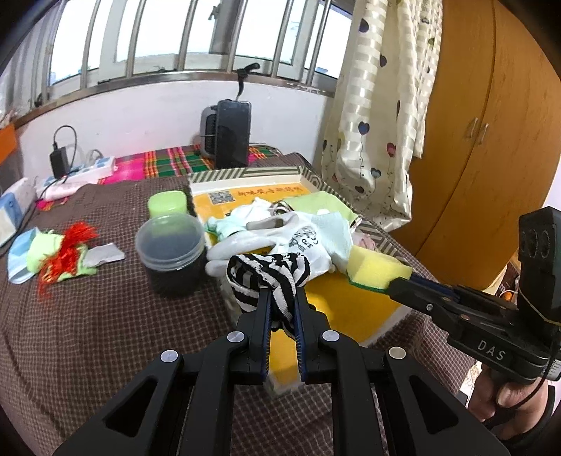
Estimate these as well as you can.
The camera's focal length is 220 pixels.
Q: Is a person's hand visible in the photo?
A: Yes, part of a person's hand is visible.
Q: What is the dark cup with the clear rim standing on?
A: The dark patterned tablecloth.
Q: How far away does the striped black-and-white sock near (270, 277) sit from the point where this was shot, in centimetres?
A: 11.7
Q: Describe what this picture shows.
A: Black robot grippers reach toward a pile of cloths in a box on a table with a dark patterned tablecloth, in a room with a window, a curtain and a wooden cupboard.
